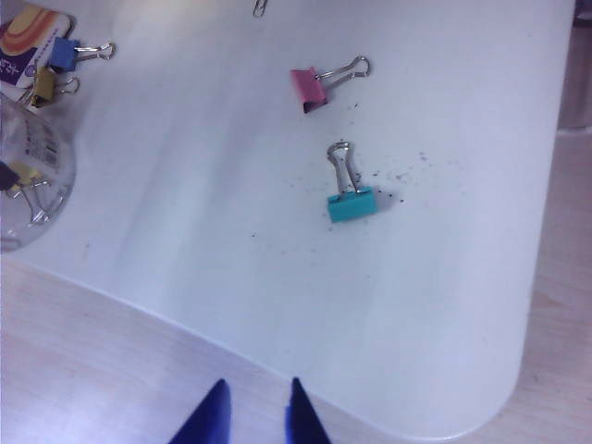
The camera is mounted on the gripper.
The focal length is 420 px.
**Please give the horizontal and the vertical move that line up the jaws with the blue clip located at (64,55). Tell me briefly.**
Jog 17.4 centimeters to the left and 2.2 centimeters up.

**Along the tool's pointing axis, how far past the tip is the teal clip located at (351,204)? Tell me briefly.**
That'd be 13.6 centimeters.

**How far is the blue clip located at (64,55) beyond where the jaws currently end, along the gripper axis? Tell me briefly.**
Approximately 26.8 centimeters.

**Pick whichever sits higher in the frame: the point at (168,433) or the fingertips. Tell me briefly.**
The fingertips are higher in the frame.

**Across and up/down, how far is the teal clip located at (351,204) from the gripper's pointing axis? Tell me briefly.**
Shift 3.3 centimeters to the right and 2.9 centimeters down.

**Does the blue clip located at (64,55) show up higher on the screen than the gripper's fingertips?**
Yes.

